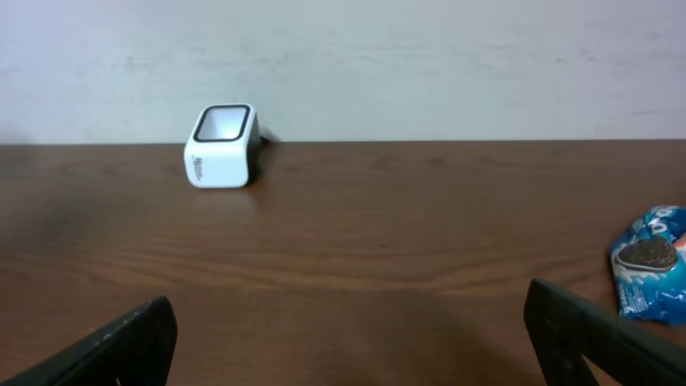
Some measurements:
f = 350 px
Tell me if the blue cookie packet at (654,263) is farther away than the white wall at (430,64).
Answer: no
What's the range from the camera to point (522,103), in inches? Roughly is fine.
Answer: 22in
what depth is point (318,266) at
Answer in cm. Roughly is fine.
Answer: 35cm
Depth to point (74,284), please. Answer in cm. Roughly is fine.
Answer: 35cm
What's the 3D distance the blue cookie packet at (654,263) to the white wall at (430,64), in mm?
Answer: 385mm
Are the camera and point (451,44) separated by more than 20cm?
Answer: yes
